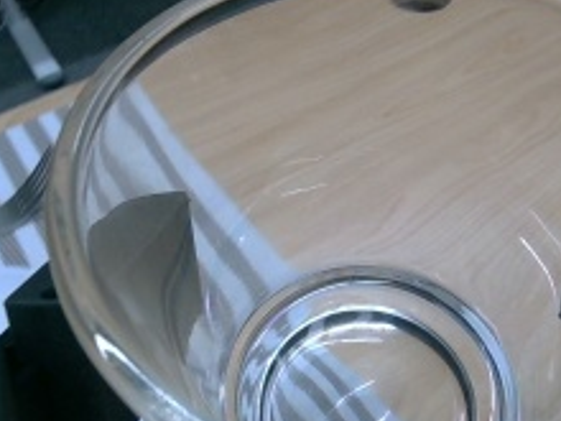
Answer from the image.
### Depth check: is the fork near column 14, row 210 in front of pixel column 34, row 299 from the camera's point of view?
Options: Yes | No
No

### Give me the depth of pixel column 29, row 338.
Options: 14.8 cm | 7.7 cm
7.7 cm

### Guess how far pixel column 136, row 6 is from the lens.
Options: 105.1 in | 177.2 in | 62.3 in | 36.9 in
62.3 in

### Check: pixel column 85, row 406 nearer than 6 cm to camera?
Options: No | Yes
No

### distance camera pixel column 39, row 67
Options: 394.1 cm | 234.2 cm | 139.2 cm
139.2 cm

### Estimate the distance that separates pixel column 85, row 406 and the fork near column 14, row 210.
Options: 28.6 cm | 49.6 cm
28.6 cm

